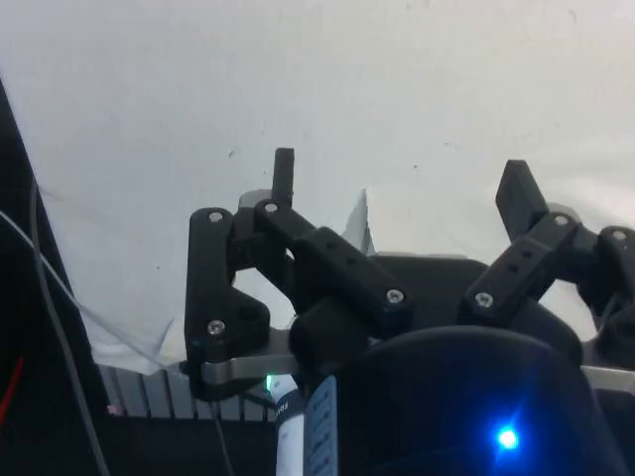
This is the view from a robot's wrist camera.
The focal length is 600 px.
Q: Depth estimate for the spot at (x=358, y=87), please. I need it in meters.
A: About 0.596m
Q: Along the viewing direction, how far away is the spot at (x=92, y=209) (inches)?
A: About 28.3in
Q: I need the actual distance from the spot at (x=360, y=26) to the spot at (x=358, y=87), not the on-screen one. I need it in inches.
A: About 2.5in
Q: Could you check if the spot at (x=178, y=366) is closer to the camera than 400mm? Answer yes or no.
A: No
